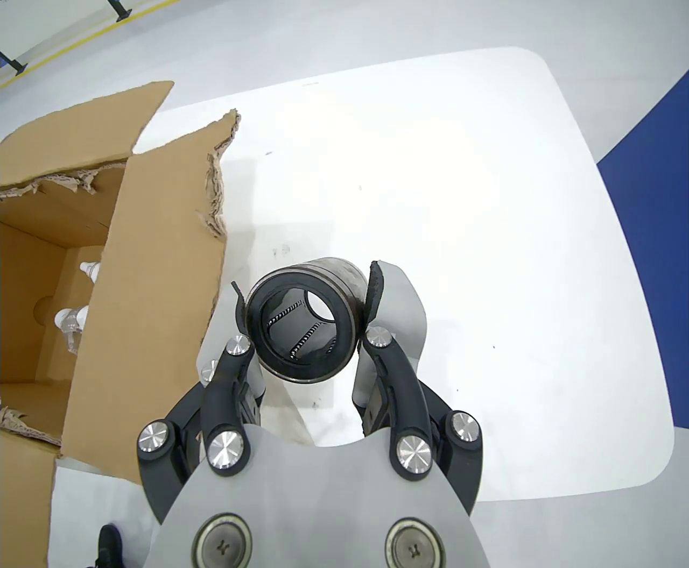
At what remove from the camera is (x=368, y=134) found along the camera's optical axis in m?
0.376

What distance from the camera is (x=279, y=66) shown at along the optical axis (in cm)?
143.4

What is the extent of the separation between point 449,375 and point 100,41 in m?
3.408

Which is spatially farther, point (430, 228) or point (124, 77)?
point (124, 77)

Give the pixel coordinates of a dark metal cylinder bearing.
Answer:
(303, 316)

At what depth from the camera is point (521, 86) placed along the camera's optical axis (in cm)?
35.1

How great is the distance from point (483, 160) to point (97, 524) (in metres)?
1.686

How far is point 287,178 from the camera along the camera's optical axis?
0.381m

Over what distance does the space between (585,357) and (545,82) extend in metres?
0.392

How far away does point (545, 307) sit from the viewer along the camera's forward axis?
27.3cm

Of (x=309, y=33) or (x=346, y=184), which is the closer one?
(x=346, y=184)

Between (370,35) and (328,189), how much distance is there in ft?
5.318

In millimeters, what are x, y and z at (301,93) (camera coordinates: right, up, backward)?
(-47, 305, -421)

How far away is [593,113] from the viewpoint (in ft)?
3.378

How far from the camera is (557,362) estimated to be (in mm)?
257

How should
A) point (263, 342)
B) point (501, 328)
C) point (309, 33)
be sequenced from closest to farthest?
point (263, 342) → point (501, 328) → point (309, 33)

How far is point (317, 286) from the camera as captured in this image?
9.8cm

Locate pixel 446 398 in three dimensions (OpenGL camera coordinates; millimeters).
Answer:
(123, -129, -267)
